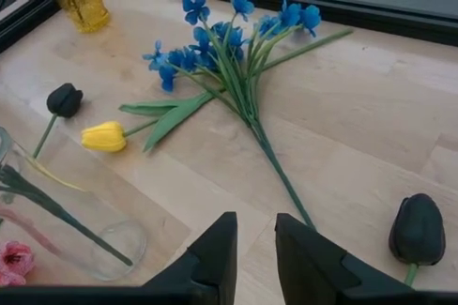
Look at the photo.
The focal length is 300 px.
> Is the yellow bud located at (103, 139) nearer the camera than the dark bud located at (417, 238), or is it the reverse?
dark bud
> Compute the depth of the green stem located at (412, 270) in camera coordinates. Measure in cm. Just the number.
19.8
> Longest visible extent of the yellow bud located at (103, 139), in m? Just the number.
0.042
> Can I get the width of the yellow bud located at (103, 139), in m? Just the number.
0.030
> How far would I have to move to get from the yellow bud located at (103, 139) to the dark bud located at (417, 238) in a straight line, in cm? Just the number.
29.2
